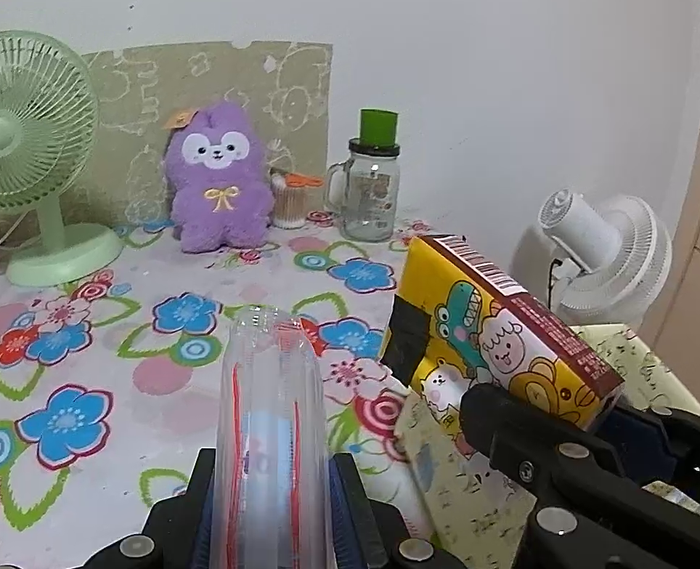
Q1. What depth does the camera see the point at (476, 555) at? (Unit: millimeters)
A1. 210 millimeters

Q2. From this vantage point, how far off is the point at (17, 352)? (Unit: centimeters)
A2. 35.1 centimeters

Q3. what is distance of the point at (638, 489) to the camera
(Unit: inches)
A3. 2.8 inches

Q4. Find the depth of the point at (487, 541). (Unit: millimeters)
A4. 203 millimeters

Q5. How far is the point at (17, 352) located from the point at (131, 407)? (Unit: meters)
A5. 0.165 meters

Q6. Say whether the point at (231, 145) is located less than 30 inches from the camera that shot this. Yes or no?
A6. Yes

